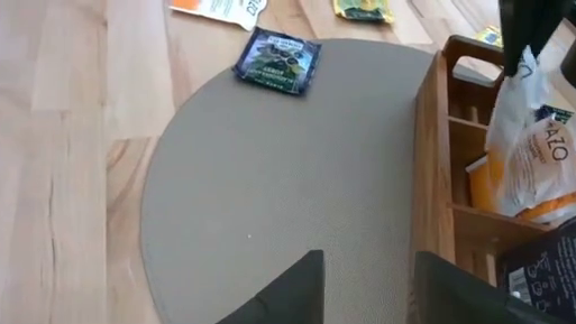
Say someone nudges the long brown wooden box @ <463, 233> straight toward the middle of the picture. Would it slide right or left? left
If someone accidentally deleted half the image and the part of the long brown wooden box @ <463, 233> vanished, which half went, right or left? right
